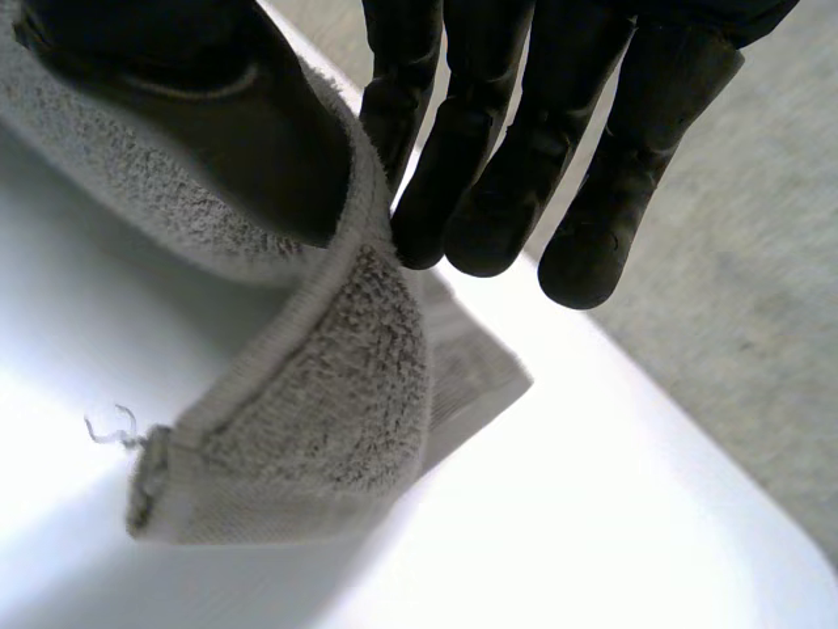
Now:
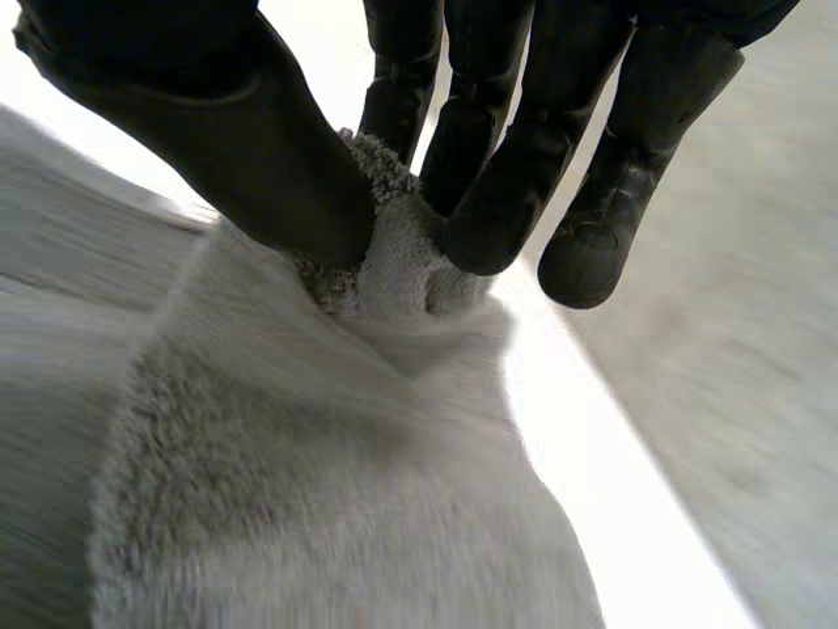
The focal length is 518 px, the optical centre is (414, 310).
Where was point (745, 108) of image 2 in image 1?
out of view
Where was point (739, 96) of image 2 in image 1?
out of view
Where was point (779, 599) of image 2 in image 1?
[635, 329]
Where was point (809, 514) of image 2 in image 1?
[644, 257]
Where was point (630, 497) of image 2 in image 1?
[504, 282]
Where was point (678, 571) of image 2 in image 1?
[551, 327]
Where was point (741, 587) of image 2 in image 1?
[609, 331]
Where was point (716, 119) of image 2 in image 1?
out of view
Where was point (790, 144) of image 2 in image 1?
out of view
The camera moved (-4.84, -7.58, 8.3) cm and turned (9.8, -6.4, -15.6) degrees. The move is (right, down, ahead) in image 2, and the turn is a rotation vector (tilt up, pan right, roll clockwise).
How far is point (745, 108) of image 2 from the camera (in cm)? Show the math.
Match in image 1: out of view, so can't triangulate
Depth: about 57.4 cm
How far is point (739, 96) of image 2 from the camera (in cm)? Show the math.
Match in image 1: out of view, so can't triangulate
Depth: about 57.9 cm
